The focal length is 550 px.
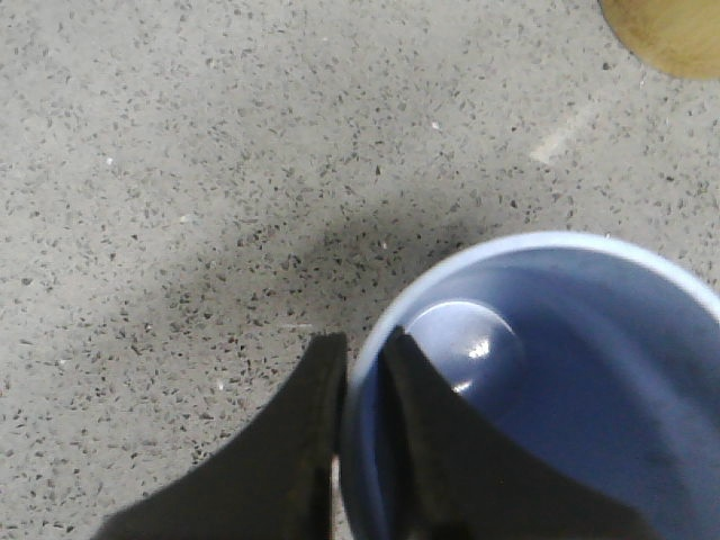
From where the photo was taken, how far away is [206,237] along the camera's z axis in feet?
0.671

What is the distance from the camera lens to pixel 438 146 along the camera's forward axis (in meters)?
0.212

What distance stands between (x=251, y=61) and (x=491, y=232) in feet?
0.370

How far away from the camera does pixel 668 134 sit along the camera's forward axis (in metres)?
0.215

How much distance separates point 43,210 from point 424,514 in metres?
0.190

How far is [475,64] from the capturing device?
216 mm

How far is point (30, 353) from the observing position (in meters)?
0.197

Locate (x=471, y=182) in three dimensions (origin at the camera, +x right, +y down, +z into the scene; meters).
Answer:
(0.042, -0.024, 0.211)

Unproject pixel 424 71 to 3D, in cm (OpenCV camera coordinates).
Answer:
(2.5, -6.8, 21.5)

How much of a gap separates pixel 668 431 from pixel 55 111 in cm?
22.3

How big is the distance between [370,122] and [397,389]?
13.9 cm

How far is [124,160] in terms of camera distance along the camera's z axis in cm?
20.7

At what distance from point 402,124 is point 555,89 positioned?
0.062 m

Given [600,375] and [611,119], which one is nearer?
[600,375]

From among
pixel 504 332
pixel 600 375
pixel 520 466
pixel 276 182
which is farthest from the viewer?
pixel 276 182

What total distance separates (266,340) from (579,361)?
106mm

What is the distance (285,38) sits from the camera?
0.215 meters

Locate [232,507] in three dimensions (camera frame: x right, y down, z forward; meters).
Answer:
(-0.014, 0.029, 0.062)

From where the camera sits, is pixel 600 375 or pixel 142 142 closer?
pixel 600 375

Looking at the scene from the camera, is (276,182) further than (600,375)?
Yes

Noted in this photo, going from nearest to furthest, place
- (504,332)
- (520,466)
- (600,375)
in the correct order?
(520,466) < (600,375) < (504,332)

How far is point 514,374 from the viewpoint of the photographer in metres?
0.185

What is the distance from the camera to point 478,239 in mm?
208
